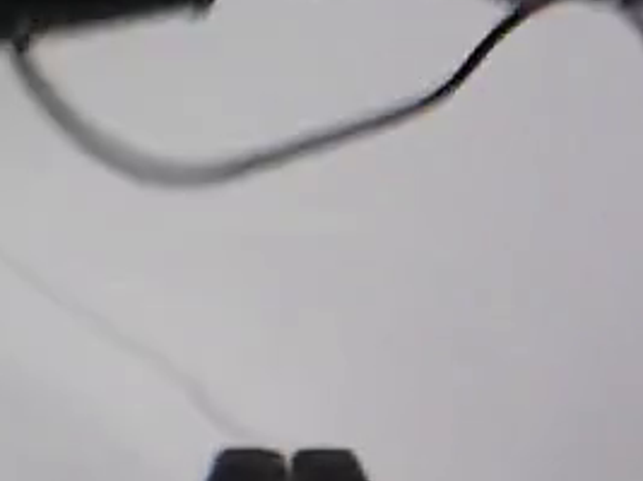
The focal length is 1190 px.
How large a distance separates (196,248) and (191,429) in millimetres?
142

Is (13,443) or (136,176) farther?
(136,176)

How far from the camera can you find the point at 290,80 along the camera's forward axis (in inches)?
30.42

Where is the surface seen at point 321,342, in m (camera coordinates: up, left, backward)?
(-0.069, 0.000, -0.805)

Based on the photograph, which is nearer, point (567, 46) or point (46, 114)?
point (567, 46)

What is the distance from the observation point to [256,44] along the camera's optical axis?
0.776 meters

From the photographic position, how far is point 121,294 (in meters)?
0.837

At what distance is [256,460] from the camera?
11.0 cm

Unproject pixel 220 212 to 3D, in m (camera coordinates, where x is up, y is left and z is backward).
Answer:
(0.019, 0.069, -0.812)

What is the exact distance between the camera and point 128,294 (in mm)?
837

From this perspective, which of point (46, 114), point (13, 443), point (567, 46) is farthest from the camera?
point (46, 114)

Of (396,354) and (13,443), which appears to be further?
(396,354)

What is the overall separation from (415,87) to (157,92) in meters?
0.183

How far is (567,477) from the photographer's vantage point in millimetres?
764

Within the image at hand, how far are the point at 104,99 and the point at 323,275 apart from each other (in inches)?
7.80

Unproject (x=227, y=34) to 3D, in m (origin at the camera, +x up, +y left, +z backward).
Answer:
(0.137, 0.062, -0.781)

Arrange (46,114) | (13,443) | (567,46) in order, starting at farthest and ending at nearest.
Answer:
(46,114)
(567,46)
(13,443)

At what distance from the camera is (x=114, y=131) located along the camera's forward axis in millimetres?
824

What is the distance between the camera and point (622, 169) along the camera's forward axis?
718 millimetres

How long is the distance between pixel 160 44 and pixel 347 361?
0.250 meters

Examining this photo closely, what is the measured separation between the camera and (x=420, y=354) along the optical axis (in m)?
0.782

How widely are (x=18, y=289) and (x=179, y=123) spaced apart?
0.534 feet

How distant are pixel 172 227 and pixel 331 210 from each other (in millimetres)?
119
